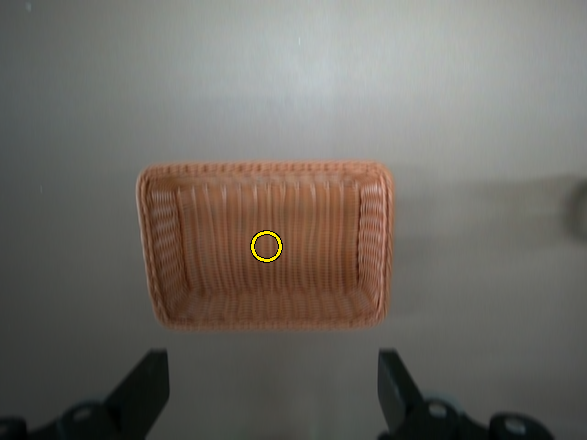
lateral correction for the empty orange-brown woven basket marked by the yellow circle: 0.036 metres left.
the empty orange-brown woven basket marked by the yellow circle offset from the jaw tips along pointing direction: 0.385 metres.
